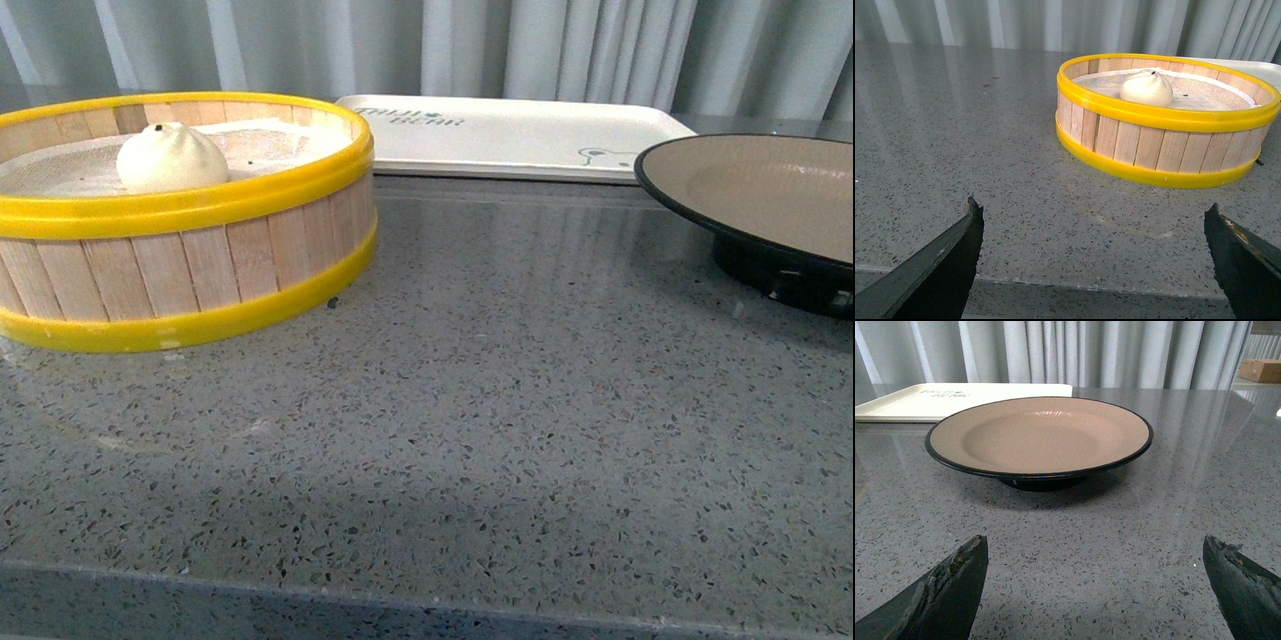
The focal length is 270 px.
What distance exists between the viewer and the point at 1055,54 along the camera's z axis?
0.694 m

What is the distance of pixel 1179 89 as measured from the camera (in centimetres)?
36.6

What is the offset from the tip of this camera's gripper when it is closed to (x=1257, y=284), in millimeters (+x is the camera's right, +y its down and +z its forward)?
(46, 13, -26)

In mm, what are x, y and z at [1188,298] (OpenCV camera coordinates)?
(65, 73, 142)

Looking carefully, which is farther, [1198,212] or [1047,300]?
[1198,212]

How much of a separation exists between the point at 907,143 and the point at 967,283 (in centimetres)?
22.9

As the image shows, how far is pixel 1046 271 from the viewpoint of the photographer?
0.498ft

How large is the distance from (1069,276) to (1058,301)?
0.052 ft

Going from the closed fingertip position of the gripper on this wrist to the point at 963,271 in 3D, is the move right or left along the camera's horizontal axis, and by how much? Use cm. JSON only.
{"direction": "left", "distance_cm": 4.2}

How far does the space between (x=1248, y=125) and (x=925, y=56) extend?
662 mm

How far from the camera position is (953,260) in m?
0.077

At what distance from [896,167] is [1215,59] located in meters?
0.735

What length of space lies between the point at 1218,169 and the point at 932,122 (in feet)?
0.998

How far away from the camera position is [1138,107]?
0.197 m

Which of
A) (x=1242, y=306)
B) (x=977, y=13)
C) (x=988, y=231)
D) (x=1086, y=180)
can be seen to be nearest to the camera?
(x=1242, y=306)

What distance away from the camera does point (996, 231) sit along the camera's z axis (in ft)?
0.573

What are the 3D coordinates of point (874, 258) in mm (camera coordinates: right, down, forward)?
(-113, 56, 154)

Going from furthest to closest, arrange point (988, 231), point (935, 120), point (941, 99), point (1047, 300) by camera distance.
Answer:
point (941, 99)
point (935, 120)
point (988, 231)
point (1047, 300)

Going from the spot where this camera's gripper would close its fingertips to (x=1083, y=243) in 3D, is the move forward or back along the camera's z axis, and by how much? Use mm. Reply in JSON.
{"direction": "forward", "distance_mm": 68}

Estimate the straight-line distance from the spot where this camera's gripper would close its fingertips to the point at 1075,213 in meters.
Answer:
0.092

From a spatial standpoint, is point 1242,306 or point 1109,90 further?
point 1109,90

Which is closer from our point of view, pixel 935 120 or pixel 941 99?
pixel 935 120

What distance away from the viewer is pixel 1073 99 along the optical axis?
233mm

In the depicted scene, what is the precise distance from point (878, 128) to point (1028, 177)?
0.196 m

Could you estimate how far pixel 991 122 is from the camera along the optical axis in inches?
12.53

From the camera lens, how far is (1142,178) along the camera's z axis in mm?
222

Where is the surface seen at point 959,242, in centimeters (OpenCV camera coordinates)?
(-3.3, 2.4, 7.9)
